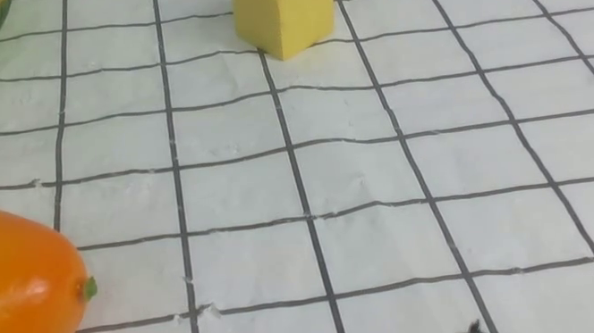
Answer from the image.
> Depth reading at the spot at (x=410, y=176)? No need to be exact.
0.32m
> Depth reading at the spot at (x=168, y=72)? No need to be exact.
0.38m
> Depth reading at the spot at (x=136, y=228)? No need to be exact.
0.30m
> Depth reading at the spot at (x=321, y=305)? No need to be exact.
0.27m
> Depth reading at the spot at (x=122, y=58)? No need to be exact.
0.40m
> Depth reading at the spot at (x=332, y=6)? No need to be exact.
0.39m
> Let me know the depth of the spot at (x=119, y=118). No need to be exact.
0.36m
> Measure the spot at (x=136, y=228) to the spot at (x=122, y=58), straight line. No need to be exact.
0.12m
